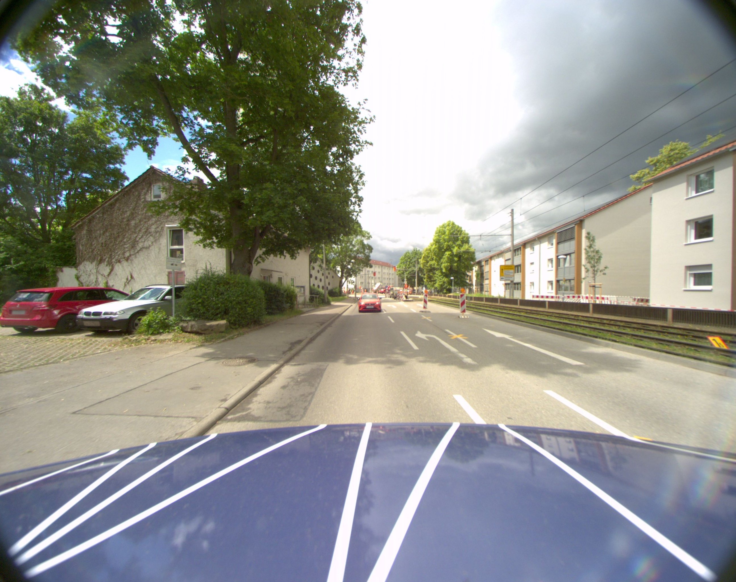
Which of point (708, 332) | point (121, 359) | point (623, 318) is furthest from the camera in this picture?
point (623, 318)

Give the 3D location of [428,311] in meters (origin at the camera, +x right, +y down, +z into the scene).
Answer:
(4.55, 1.35, 19.93)

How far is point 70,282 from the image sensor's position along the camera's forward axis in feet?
53.7

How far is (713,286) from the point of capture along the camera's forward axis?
13.7m

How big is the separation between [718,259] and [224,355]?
23.2m

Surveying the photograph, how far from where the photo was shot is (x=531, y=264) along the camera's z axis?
35.2m

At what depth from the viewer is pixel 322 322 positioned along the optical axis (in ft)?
44.7

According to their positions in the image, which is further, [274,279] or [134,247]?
[274,279]

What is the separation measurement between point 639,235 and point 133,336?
35.5 m

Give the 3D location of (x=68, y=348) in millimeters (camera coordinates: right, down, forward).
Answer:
(-8356, 1504, 7186)

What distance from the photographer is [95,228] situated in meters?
15.9

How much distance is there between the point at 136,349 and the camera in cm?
708

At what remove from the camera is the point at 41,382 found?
461 centimetres

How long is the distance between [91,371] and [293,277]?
18.6 metres

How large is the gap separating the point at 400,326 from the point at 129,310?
32.7 feet

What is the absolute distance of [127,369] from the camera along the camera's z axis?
5392mm

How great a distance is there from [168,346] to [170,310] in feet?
9.45

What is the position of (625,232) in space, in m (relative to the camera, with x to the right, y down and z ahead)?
(23.24, -5.56, 23.40)

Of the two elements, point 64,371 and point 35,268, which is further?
point 35,268

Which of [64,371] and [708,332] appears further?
[708,332]

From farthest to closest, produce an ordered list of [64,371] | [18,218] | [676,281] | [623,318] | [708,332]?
[18,218] → [676,281] → [623,318] → [708,332] → [64,371]

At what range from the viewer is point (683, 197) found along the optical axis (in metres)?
15.1

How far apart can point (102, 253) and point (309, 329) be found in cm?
1535
